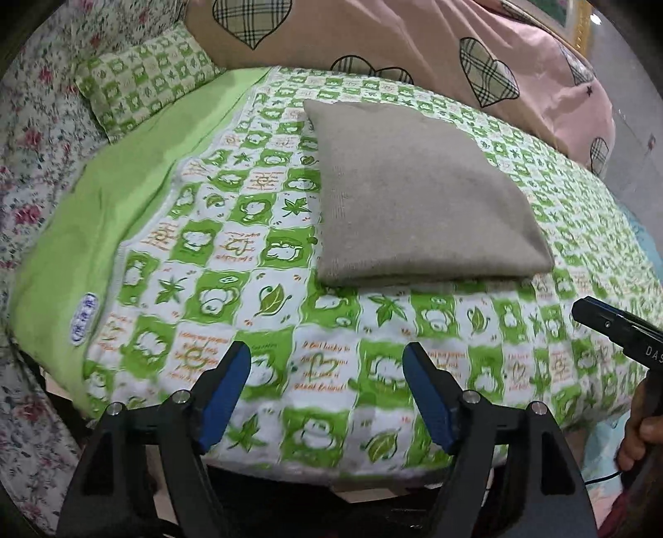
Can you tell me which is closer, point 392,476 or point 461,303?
point 392,476

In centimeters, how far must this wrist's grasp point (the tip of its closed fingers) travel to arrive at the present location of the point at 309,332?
2.3

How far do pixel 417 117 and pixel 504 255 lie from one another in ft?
0.781

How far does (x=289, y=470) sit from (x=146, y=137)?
49.4 cm

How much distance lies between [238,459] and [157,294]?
0.126 metres

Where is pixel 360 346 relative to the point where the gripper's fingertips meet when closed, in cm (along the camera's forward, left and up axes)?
(2.6, -2.1, -0.8)

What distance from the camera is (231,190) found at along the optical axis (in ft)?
0.775

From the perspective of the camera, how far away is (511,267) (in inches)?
7.26

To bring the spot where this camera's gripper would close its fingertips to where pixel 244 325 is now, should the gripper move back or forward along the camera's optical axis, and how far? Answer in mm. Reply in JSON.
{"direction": "forward", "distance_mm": 24}

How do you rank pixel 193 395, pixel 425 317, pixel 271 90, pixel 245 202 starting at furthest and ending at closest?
pixel 271 90 → pixel 245 202 → pixel 425 317 → pixel 193 395

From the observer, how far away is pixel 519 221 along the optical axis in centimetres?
20.6

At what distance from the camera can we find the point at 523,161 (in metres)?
0.377

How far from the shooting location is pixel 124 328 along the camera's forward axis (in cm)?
13.9

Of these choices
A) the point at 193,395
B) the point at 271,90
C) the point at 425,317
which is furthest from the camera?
the point at 271,90

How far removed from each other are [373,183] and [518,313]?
6.94 inches

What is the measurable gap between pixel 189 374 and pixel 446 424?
138 millimetres

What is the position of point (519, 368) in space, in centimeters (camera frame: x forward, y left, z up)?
(15.5, -15.7, -7.4)

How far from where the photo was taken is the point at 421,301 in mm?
181

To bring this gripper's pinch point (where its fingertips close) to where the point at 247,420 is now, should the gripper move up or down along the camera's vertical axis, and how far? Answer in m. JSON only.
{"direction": "down", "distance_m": 0.047}

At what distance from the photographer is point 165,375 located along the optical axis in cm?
12.7

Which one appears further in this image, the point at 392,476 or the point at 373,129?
the point at 373,129

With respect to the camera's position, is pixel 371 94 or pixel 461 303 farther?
pixel 371 94

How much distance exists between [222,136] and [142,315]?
0.281 metres

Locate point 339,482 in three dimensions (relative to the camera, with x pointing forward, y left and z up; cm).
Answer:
(12.1, -0.8, -12.6)

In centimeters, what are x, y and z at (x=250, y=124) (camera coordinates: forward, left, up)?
(32.6, 11.6, 23.4)

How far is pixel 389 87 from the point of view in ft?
1.453

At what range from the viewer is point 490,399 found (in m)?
0.141
